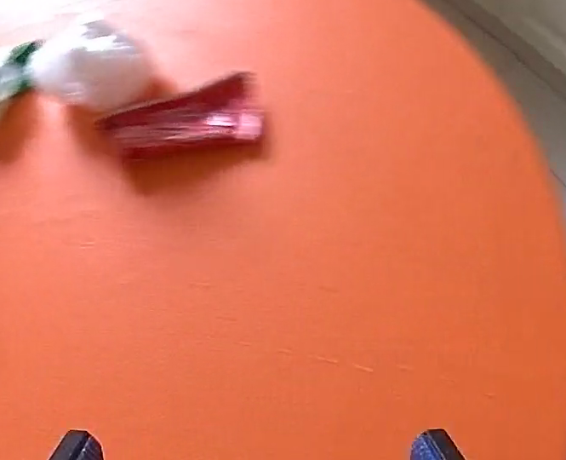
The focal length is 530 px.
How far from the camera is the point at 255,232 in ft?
0.677

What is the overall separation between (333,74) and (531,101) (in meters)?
0.939

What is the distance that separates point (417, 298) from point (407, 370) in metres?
0.026

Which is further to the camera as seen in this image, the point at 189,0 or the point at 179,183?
the point at 189,0

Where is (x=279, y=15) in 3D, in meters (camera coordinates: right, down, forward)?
(-0.001, -0.112, 0.259)

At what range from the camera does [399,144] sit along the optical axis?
0.211 metres

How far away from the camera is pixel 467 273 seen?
0.183 meters

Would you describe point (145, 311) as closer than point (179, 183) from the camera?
Yes

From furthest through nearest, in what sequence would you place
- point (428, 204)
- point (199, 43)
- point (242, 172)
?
point (199, 43), point (242, 172), point (428, 204)

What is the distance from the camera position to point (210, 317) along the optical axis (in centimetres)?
19.4

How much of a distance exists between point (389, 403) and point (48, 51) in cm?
21.9

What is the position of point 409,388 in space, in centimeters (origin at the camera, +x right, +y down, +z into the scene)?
(4.3, 5.2, 16.9)

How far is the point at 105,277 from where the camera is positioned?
0.211 metres

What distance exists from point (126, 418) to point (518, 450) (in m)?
0.142

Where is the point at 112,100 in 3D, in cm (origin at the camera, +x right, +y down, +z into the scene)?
(-7.8, -6.2, 23.2)

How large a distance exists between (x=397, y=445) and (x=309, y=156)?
0.118 m

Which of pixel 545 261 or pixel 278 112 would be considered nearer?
pixel 545 261

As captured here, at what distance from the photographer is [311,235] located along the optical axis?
0.201 metres

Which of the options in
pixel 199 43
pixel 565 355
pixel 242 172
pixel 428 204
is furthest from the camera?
pixel 199 43

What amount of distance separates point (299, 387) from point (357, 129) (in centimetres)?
10.8

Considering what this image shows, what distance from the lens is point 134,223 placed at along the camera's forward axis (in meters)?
0.220

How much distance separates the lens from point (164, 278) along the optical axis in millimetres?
205

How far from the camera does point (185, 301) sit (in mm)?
199
